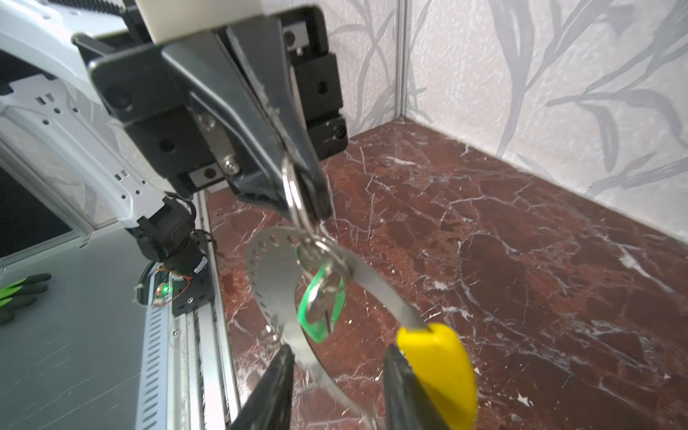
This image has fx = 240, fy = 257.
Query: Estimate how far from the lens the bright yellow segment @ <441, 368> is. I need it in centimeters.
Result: 8.0 centimetres
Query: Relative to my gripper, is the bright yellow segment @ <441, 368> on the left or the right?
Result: Right
